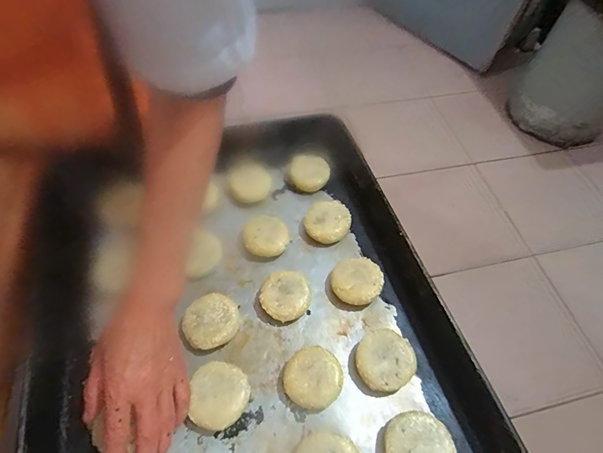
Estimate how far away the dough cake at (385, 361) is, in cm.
38.5
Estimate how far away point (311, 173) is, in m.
0.517
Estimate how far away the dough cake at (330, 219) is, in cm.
48.0
